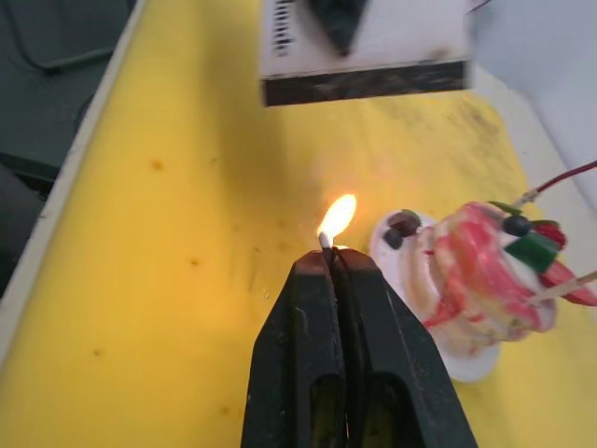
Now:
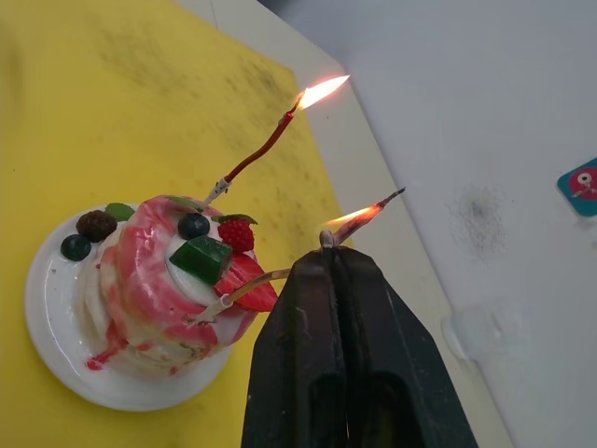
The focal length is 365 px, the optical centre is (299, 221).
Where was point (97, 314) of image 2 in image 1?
[428, 289]
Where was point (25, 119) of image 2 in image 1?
[343, 142]
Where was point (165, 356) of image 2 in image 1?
[493, 329]
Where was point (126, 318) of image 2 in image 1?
[465, 293]
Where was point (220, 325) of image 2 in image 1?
[542, 310]
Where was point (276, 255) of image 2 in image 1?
hidden
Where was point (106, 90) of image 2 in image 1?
[378, 122]
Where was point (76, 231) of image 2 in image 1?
[390, 227]
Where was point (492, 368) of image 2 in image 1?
out of view
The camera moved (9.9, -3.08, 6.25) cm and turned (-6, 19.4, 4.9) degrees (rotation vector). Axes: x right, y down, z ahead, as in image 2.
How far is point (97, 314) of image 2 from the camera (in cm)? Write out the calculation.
Same point in image 1: (428, 289)
Lens distortion: small
With the camera's turn undone = (428, 289) rotated by (6, -19.4, -4.9) degrees = (302, 242)
Disparity in x = 302 - 97 = 205 px
Pixels from centre = 302 - 299 = 3 px
Depth = (focal length * move right - pixels from centre * move ahead) / disparity = (365 * 9.9 - 3 * 6.25) / 205 = (3613.5 - 18.75) / 205 = 3594.75 / 205 = 17.5 cm
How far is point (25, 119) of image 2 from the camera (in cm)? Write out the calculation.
Same point in image 1: (343, 142)
Lens distortion: small
With the camera's turn undone = (343, 142) rotated by (6, -19.4, -4.9) degrees = (208, 100)
Disparity in x = 208 - 25 = 183 px
Pixels from centre = 208 - 299 = -91 px
Depth = (focal length * move right - pixels from centre * move ahead) / disparity = (365 * 9.9 - (-91) * 6.25) / 183 = (3613.5 - (-568.75)) / 183 = 4182.25 / 183 = 22.9 cm
